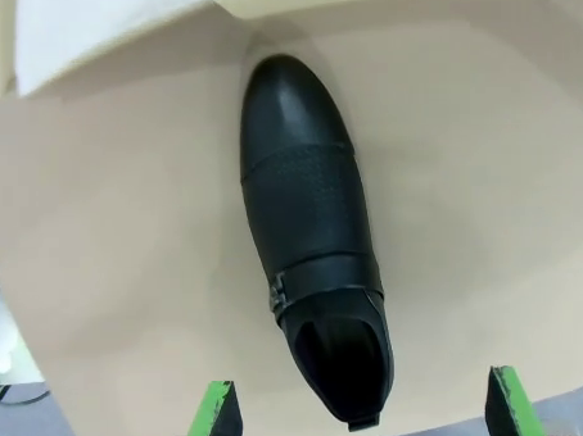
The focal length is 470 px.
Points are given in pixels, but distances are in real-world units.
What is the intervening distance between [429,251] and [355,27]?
0.178 metres

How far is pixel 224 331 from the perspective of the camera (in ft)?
1.300

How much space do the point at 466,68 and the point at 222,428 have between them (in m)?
0.289

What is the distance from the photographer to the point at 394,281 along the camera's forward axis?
1.196 ft

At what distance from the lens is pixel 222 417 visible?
0.121m

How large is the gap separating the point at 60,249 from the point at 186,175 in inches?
5.73

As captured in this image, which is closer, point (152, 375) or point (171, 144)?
point (171, 144)

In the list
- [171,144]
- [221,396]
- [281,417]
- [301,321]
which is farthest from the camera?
[281,417]

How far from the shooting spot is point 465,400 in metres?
0.396

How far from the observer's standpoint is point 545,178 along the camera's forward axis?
32.5cm

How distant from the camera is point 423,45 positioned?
12.09 inches

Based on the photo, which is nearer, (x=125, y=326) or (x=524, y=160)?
(x=524, y=160)

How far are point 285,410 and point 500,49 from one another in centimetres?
36.1

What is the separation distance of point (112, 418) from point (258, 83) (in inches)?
14.71

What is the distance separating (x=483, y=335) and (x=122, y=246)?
1.045 ft

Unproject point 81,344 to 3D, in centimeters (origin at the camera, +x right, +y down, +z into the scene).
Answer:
(-20.8, 12.2, 42.0)

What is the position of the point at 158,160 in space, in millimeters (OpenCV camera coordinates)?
(-104, -45, 355)

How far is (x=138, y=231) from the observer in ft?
1.232

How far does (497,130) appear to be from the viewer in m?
0.319

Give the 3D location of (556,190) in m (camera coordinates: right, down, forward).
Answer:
(0.207, -0.024, 0.327)

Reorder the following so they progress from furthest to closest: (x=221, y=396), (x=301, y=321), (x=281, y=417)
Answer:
(x=281, y=417) → (x=301, y=321) → (x=221, y=396)

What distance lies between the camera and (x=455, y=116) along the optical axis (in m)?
0.320

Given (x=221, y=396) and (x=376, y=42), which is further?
(x=376, y=42)
